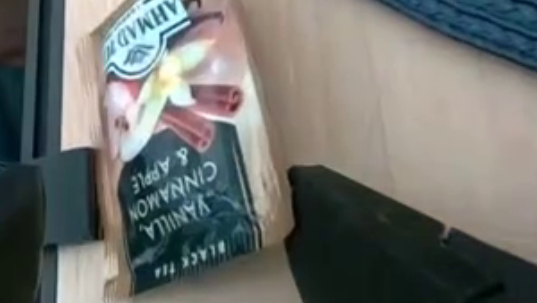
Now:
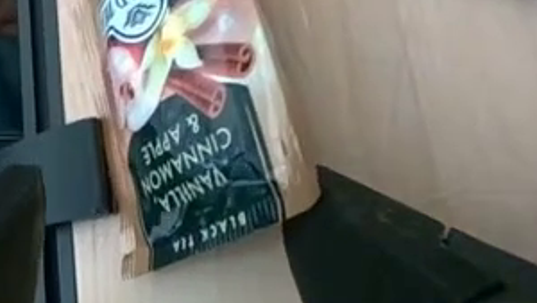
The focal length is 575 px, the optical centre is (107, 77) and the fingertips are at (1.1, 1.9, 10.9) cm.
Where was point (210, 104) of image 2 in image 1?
[199, 139]
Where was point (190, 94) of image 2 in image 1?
[181, 129]
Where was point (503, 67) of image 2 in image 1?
[465, 130]
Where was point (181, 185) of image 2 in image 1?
[167, 214]
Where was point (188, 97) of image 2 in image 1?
[179, 132]
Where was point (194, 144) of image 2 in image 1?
[181, 176]
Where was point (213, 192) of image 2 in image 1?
[197, 222]
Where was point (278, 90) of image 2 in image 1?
[262, 130]
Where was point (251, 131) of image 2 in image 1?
[235, 166]
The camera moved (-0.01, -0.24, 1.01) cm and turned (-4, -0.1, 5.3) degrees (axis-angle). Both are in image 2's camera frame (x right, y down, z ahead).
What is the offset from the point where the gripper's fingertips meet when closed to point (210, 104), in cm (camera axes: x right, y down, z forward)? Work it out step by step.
Same point in image 1: (199, 139)
Lens distortion: small
With the camera's turn undone = (199, 139) rotated by (4, 0.1, -5.3) degrees = (203, 90)
Disparity in y = 90 - 104 = -14 px
Pixels from centre = 90 - 77 = 13 px
Depth = (focal length * move down - pixels from centre * move ahead) / disparity = (575 * (-0.24) - 13 * 1.01) / (-14) = (-138 - 13.13) / (-14) = -151.13 / (-14) = 10.8 cm
Right of the camera = (x - centre x) * depth / focal length = (210 - 107) * 10.8 / 575 = 1.9 cm
Down from the camera = (y - centre y) * depth / focal length = (104 - 77) * 10.8 / 575 = 0.5 cm
From the fingertips = (right, down, depth) - fingertips = (1.9, 0.5, 10.8) - (1.1, 1.9, 10.9) = (0.8, -1.4, -0.1) cm
Is that point where the fingertips would close? maybe
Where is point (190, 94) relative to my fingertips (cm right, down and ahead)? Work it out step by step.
Same point in image 1: (181, 129)
Lens distortion: small
With the camera's turn undone = (181, 129) rotated by (4, 0.1, -5.3) degrees = (184, 82)
Disparity in y = 82 - 94 = -12 px
Pixels from centre = 82 - 77 = 5 px
Depth = (focal length * move down - pixels from centre * move ahead) / disparity = (575 * (-0.24) - 5 * 1.01) / (-12) = (-138 - 5.05) / (-12) = -143.05 / (-12) = 11.9 cm
Right of the camera = (x - centre x) * depth / focal length = (190 - 107) * 11.9 / 575 = 1.7 cm
Down from the camera = (y - centre y) * depth / focal length = (94 - 77) * 11.9 / 575 = 0.4 cm
From the fingertips = (right, down, depth) - fingertips = (1.7, 0.4, 11.9) - (1.1, 1.9, 10.9) = (0.6, -1.5, 1.0) cm
Is that point where the fingertips would close? maybe
